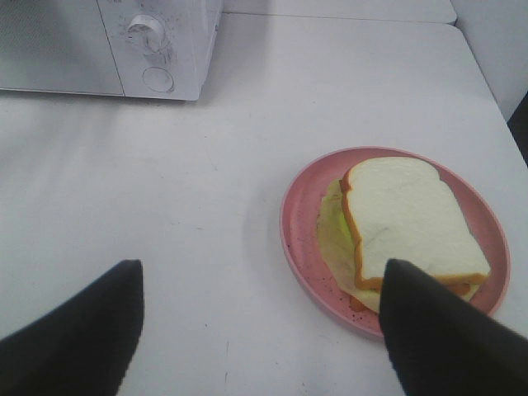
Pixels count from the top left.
(1) Is the round pink plate at (299, 210) to the left or right of the flush round button in the image?
a) left b) right
Solution: b
(2) With respect to the flush round button, does the round pink plate at (299, 210) appear down or up in the frame?
a) up b) down
Solution: b
(3) is the flush round button too wide for a gripper opening of 5.8 cm?
a) Yes b) No
Solution: b
